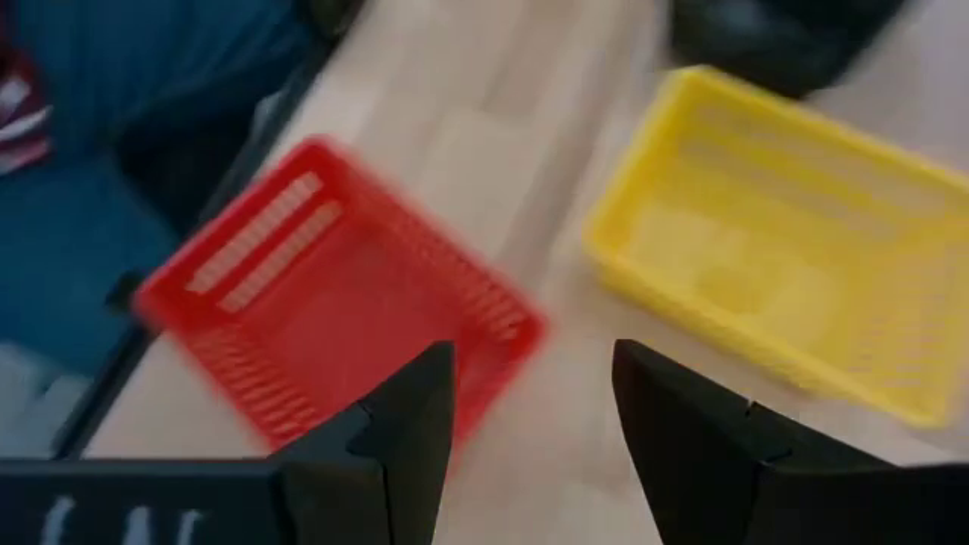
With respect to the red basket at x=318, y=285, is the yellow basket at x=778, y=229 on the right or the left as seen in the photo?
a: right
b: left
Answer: a: right
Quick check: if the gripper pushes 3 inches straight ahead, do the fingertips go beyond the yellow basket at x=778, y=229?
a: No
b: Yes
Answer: a: No
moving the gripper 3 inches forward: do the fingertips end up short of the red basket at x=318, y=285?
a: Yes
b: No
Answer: a: Yes
